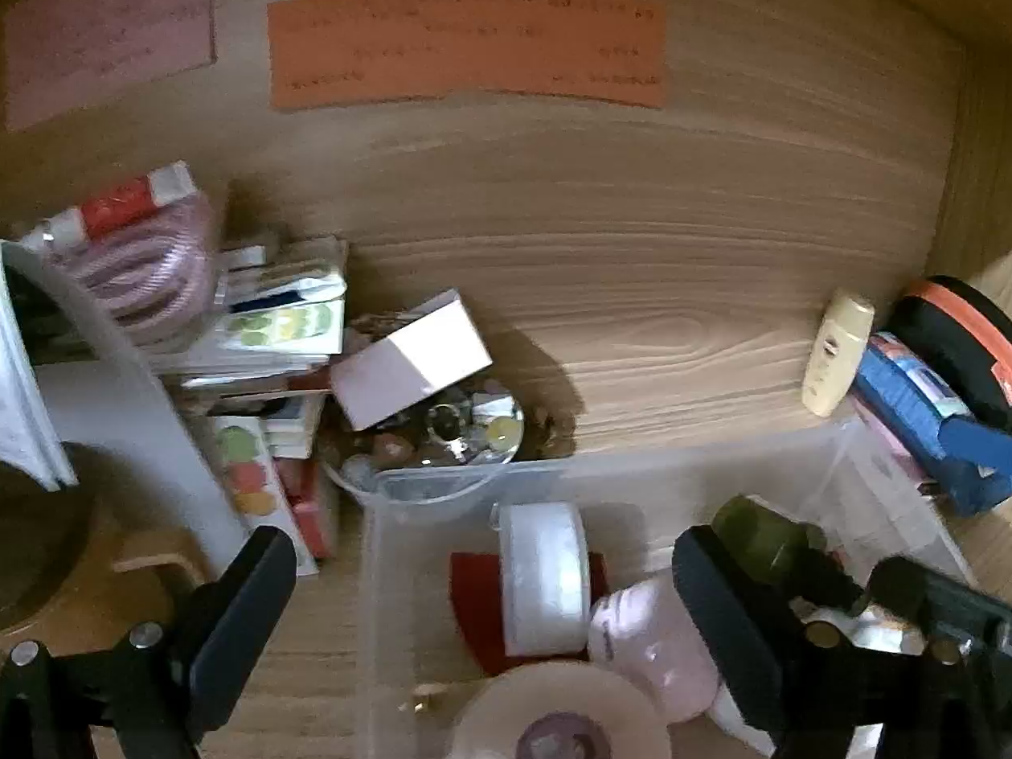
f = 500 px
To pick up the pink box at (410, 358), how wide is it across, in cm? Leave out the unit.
3.4
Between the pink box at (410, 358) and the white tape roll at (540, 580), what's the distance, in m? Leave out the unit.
0.111
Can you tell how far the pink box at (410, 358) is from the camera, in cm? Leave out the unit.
21.9
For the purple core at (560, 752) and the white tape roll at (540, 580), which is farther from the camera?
white tape roll
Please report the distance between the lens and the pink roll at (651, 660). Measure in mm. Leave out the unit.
143
